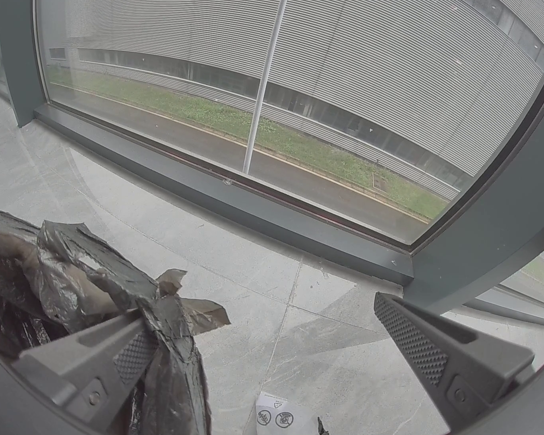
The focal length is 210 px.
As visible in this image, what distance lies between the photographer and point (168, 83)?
0.35 metres

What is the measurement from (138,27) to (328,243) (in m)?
0.60

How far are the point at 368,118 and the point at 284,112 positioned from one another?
0.15 meters

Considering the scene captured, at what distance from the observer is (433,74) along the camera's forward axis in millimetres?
210

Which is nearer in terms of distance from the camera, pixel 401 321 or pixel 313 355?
pixel 401 321

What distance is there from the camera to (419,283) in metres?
0.37

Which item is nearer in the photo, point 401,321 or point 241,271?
point 401,321

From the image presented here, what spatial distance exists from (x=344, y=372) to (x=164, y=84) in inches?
25.71

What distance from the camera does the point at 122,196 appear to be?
405mm

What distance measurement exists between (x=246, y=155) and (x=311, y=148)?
0.14 m

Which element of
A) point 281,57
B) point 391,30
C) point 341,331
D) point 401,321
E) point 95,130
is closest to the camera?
point 401,321

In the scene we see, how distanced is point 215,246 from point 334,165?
0.918 feet

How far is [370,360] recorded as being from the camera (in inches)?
12.44

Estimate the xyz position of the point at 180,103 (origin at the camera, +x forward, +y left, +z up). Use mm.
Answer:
(375, 198, 238)

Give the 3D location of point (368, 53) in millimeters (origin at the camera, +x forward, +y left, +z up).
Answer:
(225, -142, 235)

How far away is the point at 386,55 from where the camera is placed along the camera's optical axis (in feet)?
0.72

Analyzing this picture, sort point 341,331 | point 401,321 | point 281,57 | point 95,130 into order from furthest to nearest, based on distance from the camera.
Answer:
point 95,130
point 341,331
point 281,57
point 401,321

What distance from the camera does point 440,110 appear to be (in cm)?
24.2

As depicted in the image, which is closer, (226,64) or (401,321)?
(401,321)

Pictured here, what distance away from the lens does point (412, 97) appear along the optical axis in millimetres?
246

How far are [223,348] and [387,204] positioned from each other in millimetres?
408

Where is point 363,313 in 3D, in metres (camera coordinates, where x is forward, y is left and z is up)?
(0.371, -0.178, -0.192)

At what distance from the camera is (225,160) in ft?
1.46
